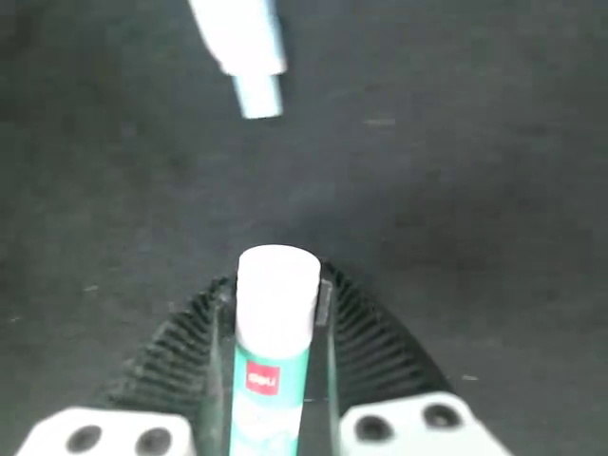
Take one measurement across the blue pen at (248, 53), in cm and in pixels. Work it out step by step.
True span ≈ 1.7 cm
Edge pixels: (217, 61), (282, 46)
Span in pixels = √((282 - 217)² + (61 - 46)²) = 67 px
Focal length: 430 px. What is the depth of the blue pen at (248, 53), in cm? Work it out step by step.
Distance from the camera = focal length × true span / span in pixels = 430 × 1.7 / 67 = 10.9 cm
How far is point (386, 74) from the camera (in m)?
0.11
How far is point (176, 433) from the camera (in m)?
0.07
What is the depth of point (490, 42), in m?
0.11
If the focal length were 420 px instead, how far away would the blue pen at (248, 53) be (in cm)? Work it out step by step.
Distance from the camera = focal length × true span / span in pixels = 420 × 1.7 / 67 = 10.7 cm
